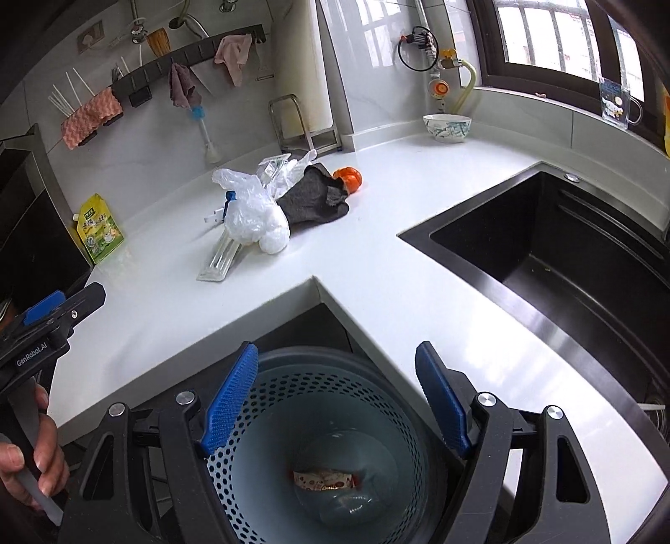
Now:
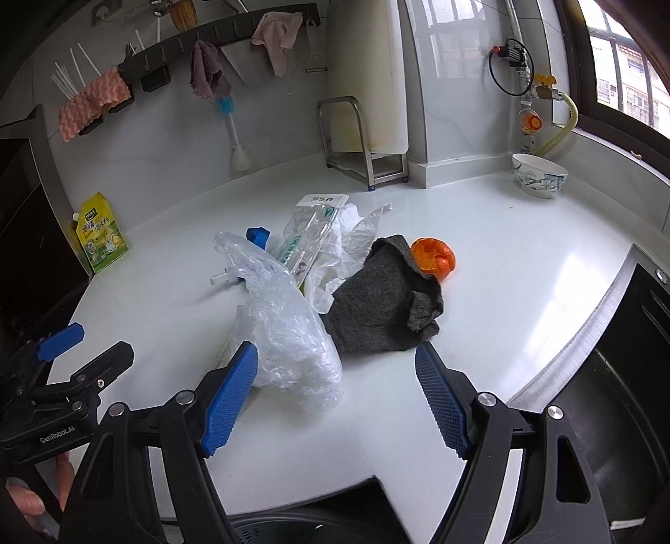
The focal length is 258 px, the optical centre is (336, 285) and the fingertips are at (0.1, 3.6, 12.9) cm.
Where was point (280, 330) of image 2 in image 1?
[252, 199]
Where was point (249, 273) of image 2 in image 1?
[234, 183]
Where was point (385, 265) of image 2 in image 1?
[310, 177]
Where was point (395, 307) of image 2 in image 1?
[318, 196]
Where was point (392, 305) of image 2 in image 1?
[316, 195]
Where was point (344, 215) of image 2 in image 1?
[289, 165]
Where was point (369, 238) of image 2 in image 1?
[302, 170]
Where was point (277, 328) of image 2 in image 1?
[250, 199]
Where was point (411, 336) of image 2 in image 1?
[330, 211]
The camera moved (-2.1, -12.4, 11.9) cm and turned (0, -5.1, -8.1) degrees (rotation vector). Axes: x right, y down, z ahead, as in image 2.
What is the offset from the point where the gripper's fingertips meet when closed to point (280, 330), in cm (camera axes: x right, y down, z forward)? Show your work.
In image 1: (252, 199)
Lens distortion: too large to triangulate
Estimated depth ≈ 13.6 cm
Right of the camera = (x − centre x) × depth ÷ focal length = (280 − 336) × 13.6 ÷ 258 = -3.0 cm
Down from the camera = (y − centre y) × depth ÷ focal length = (330 − 285) × 13.6 ÷ 258 = 2.4 cm
Offset = (right, down, depth) − fingertips = (-3.0, 2.4, 13.6) − (0.1, 3.6, 12.9) = (-3.1, -1.2, 0.7) cm
If I closed now, would that point be between the fingertips? maybe
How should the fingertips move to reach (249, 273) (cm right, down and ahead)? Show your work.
In image 1: (234, 183)
Lens distortion: too large to triangulate
Estimated depth ≈ 14.8 cm
Right of the camera ≈ -5.2 cm
Down from the camera ≈ -0.7 cm
Offset = (right, down, depth) − fingertips = (-5.2, -0.7, 14.8) − (0.1, 3.6, 12.9) = (-5.3, -4.3, 1.9) cm
If I closed now, would that point be between the fingertips? no
